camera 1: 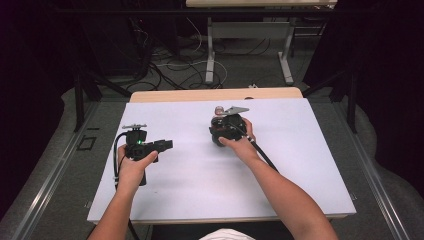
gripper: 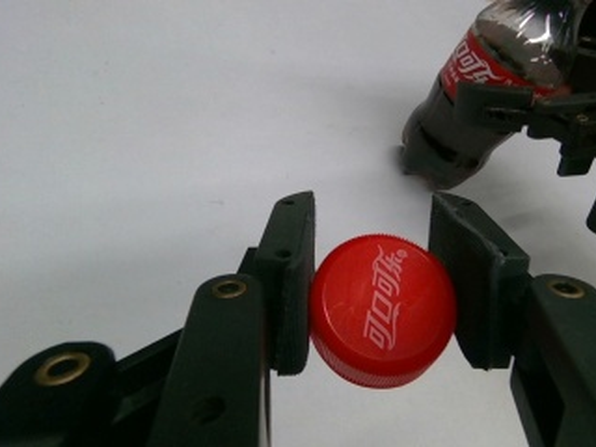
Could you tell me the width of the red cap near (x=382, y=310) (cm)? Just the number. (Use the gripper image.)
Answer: 3.1
